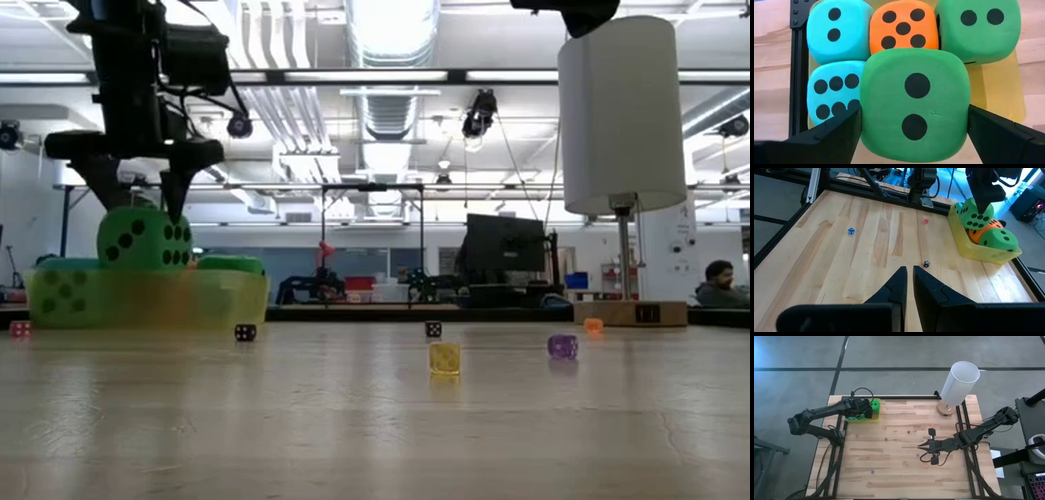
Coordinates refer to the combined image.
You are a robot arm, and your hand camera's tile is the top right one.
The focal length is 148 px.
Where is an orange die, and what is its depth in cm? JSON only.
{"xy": [903, 31], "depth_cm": 16.0}
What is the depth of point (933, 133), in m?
0.10
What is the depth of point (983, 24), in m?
0.14
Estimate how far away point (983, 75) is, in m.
0.23
